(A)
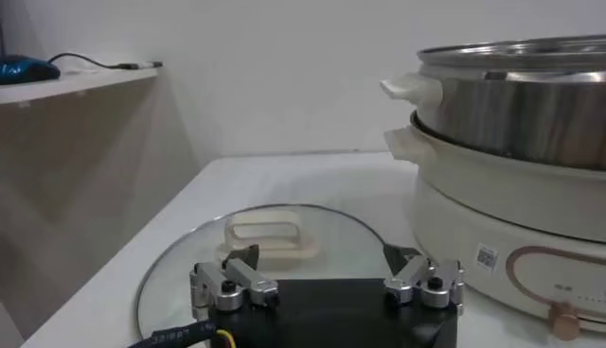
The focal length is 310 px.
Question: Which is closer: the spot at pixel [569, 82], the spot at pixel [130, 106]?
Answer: The spot at pixel [569, 82].

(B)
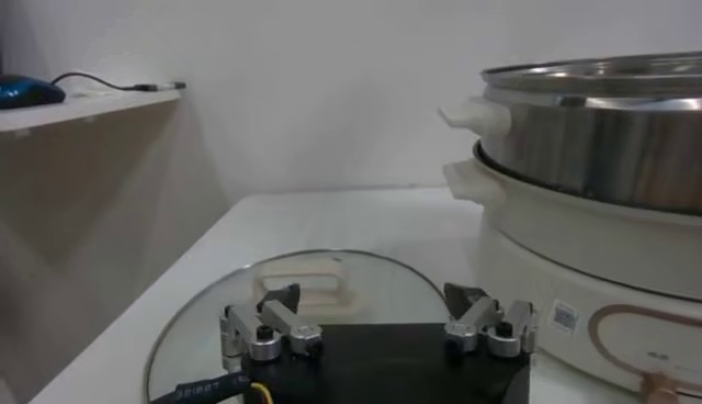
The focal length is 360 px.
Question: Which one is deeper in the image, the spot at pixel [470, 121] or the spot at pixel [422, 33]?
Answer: The spot at pixel [422, 33].

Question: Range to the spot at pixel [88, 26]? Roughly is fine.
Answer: ~62 centimetres.

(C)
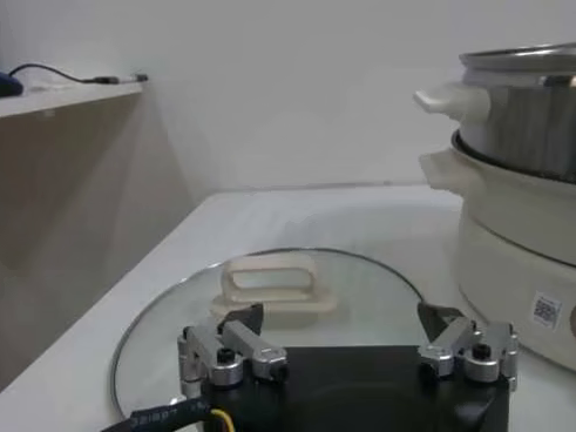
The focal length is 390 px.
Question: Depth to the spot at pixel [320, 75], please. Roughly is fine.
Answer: ~63 centimetres.

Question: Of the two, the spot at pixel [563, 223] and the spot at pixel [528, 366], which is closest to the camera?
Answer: The spot at pixel [563, 223].

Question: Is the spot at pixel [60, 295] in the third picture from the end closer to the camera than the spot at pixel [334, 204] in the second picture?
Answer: Nope.

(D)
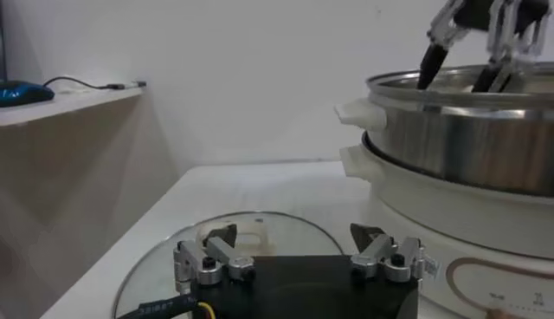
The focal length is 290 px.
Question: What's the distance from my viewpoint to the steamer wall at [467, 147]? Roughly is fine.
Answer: ~22 centimetres.

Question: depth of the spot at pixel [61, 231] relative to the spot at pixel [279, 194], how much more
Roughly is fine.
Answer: ~26 centimetres.

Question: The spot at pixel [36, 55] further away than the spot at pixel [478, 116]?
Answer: Yep.

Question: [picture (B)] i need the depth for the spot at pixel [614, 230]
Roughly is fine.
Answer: ~23 centimetres.

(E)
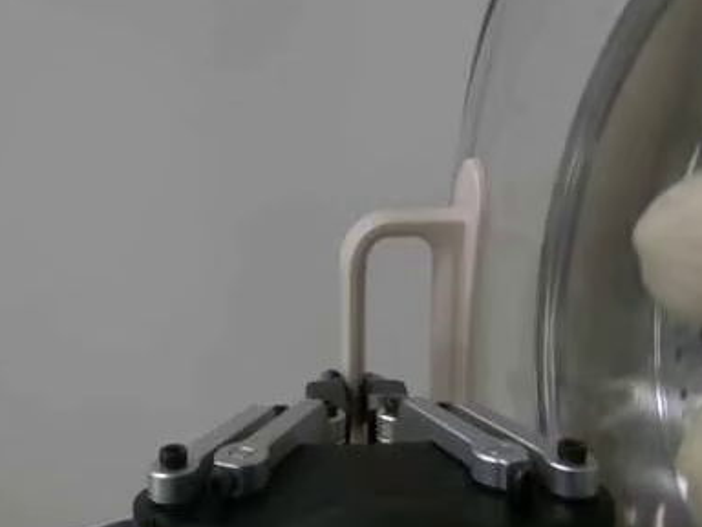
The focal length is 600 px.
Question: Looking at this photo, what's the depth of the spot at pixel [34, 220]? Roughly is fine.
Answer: ~54 centimetres.

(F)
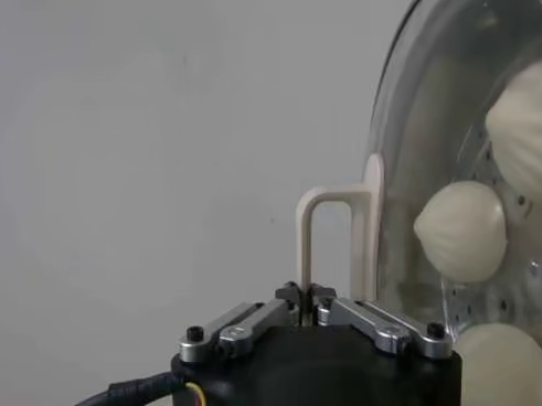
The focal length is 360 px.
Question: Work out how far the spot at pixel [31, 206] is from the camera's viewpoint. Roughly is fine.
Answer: ~56 centimetres.

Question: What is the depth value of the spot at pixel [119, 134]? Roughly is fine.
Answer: ~54 centimetres.

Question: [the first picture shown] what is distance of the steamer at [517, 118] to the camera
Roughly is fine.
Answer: ~22 centimetres.

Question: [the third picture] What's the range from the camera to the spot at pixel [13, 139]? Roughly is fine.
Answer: ~76 centimetres.

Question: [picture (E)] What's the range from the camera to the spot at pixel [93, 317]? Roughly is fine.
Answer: ~56 centimetres.

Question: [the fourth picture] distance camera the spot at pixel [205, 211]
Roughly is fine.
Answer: ~52 centimetres.

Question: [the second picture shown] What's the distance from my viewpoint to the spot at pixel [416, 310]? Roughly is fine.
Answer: ~36 centimetres.

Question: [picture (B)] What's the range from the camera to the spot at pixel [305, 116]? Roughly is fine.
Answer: ~66 centimetres.

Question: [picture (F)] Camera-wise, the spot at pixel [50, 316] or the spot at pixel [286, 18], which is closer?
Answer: The spot at pixel [286, 18].

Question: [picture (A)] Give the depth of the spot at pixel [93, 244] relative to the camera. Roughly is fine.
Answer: ~84 centimetres.

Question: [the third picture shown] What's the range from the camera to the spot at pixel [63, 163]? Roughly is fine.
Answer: ~76 centimetres.

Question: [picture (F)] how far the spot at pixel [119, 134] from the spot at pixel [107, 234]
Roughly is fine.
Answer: ~15 centimetres.

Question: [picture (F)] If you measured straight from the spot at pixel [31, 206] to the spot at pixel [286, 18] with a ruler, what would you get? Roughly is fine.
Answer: ~47 centimetres.

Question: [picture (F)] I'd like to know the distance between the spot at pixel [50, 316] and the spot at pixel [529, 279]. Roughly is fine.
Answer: ~65 centimetres.

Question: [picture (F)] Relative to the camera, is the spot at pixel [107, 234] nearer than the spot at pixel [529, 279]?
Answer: Nope.

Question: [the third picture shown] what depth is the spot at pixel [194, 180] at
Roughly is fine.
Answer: ~74 centimetres.

